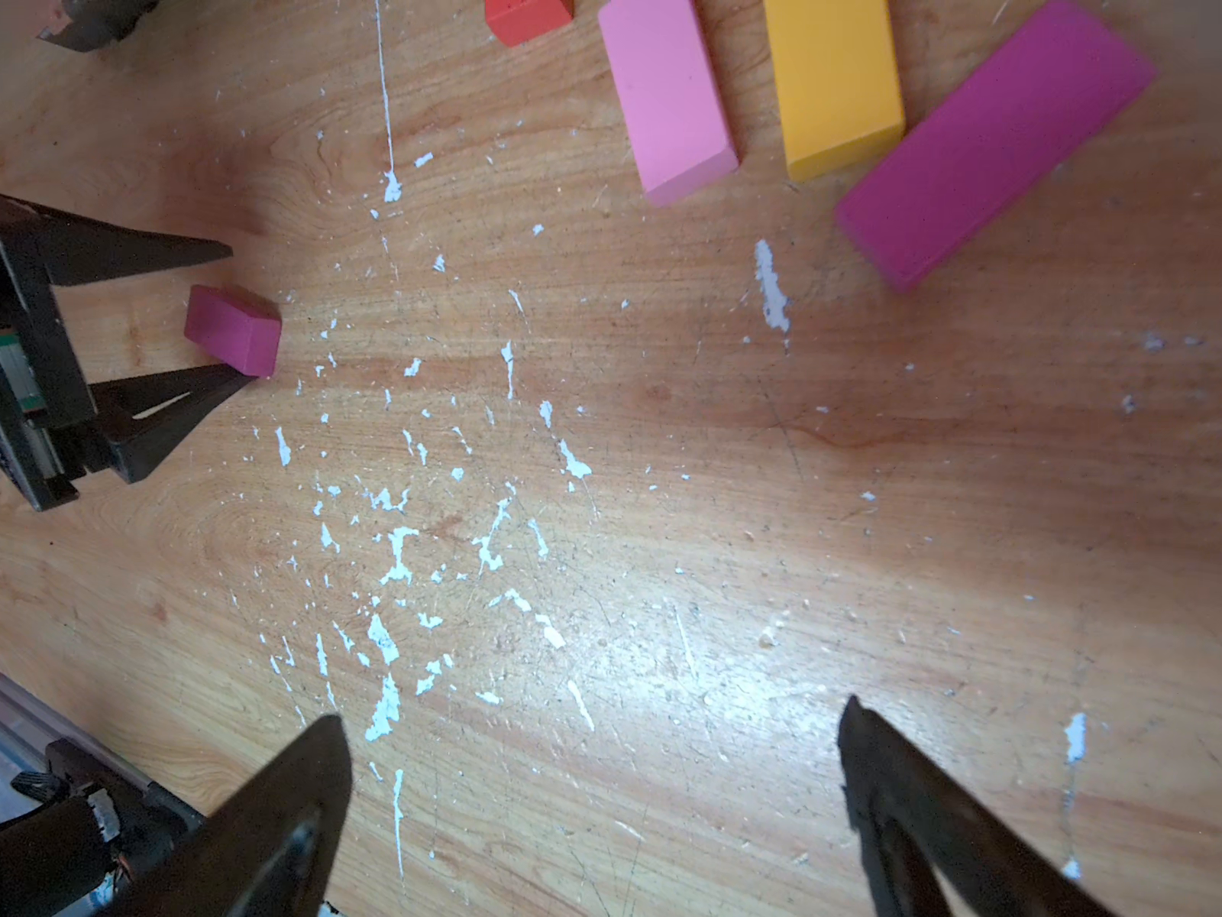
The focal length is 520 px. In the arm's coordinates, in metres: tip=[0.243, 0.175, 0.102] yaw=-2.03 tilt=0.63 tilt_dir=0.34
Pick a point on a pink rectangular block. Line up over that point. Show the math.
Pink rectangular block: at (226, 322)
Where the gripper would land: (721, 600)
Error right in the image ~ -0.260 m
Error up in the image ~ 0.104 m
Image right, in the arm's axes = (cos(yaw), sin(yaw)) = (cos(-2.03), sin(-2.03)) = (-0.443, -0.896)
Image up, in the arm's axes = (-sin(yaw), cos(yaw)) = (0.896, -0.443)
Move = error right * image right + error up * image up = -0.260 * (-0.443, -0.896) + 0.104 * (0.896, -0.443) = (0.208, 0.187) m
Target = tip + move = (0.243, 0.175) + (0.208, 0.187) = (0.451, 0.362) m
Length of the move = sqrt(0.208**2 + 0.187**2) = 0.280 m
Lined up to begin with (within 0.02 m)? 0.280 >= 0.02, so no
